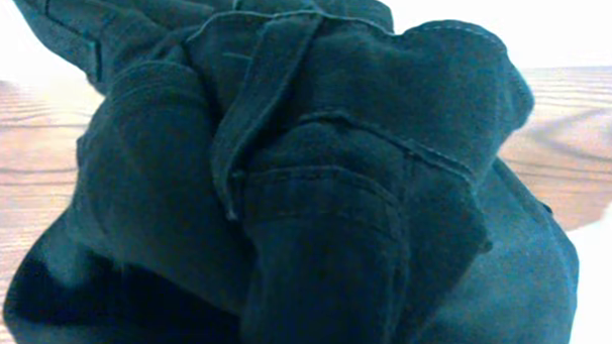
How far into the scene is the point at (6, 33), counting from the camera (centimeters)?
About 38.6 cm from the camera.
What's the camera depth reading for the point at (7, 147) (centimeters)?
Approximately 43.5 cm.
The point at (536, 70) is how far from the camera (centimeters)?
Depth: 43.5 cm.
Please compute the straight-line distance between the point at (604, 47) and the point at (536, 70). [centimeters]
It's about 7.1 cm.
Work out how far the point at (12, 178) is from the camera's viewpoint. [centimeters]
Its depth is about 42.0 cm.
